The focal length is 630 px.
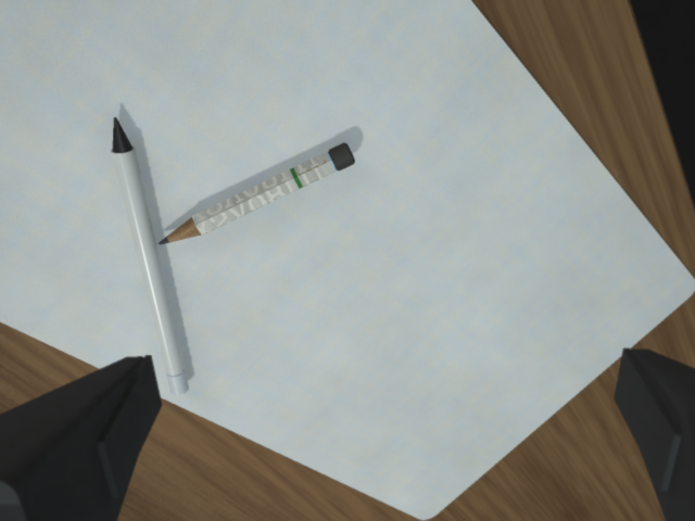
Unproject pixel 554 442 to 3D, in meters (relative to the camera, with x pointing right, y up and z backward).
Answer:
(0.134, -0.118, -0.402)

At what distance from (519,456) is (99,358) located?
0.262 metres

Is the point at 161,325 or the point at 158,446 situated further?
the point at 158,446

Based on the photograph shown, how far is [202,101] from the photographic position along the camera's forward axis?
24.3 centimetres

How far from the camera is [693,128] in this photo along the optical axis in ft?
3.284

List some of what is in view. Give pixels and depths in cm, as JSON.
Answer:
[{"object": "pencil", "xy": [264, 193], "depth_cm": 25.8}]

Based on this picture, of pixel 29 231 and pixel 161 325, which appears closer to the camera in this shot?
pixel 29 231

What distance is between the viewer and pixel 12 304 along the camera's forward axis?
268 millimetres

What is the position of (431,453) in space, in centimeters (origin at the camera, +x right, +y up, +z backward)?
(5.1, -11.6, -37.8)

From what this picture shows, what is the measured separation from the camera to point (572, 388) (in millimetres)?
378

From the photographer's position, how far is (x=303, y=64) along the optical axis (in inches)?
9.62

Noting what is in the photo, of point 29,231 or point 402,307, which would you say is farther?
point 402,307

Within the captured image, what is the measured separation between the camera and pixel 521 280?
1.067 feet

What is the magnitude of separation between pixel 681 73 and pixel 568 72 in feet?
2.632

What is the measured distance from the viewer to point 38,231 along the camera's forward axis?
255 mm

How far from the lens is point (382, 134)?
0.266 metres

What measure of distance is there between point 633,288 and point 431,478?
0.167 m
